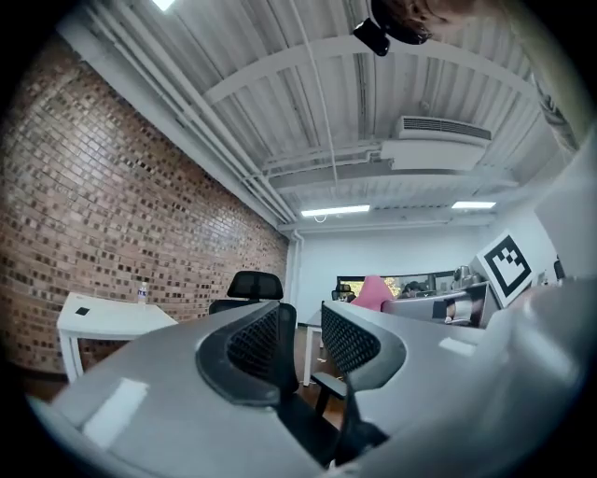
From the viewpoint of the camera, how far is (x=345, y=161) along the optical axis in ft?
5.213

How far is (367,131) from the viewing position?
1.438m

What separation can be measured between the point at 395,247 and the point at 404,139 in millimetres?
2715

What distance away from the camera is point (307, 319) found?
325.3 centimetres

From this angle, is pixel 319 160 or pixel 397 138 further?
pixel 319 160

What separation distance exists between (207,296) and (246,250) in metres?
0.994

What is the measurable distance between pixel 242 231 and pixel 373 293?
2.318m

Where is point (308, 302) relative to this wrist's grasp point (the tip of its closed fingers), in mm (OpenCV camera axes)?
(225, 1685, 3277)

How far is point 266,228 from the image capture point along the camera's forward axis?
2962 mm

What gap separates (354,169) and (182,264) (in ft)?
8.490

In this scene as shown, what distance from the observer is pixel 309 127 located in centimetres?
152.1

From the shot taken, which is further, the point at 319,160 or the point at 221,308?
the point at 319,160

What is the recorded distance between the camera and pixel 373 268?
3.190 meters

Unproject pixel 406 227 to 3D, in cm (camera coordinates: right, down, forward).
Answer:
(236.9, -15.6, 266.9)

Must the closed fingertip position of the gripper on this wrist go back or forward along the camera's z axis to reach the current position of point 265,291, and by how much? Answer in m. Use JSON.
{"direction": "forward", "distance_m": 0.743}

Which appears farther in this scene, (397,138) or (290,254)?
(290,254)

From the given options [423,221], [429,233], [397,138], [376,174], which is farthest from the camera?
[429,233]

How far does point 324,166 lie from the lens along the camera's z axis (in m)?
1.716

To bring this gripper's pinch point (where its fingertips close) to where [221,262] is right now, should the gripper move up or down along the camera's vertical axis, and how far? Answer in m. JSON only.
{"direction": "down", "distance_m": 0.341}

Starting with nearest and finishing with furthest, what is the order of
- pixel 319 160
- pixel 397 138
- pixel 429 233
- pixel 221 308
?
pixel 221 308, pixel 397 138, pixel 319 160, pixel 429 233

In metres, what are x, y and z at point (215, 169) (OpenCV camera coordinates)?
(-1.140, -0.881, 1.638)

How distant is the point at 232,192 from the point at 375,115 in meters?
2.198

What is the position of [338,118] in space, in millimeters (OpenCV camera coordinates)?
(460, -1378, 1349)

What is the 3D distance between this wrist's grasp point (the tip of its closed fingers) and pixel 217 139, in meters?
1.821

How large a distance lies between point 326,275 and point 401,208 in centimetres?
255.4

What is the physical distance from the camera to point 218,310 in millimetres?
664

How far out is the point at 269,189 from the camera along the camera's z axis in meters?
2.196
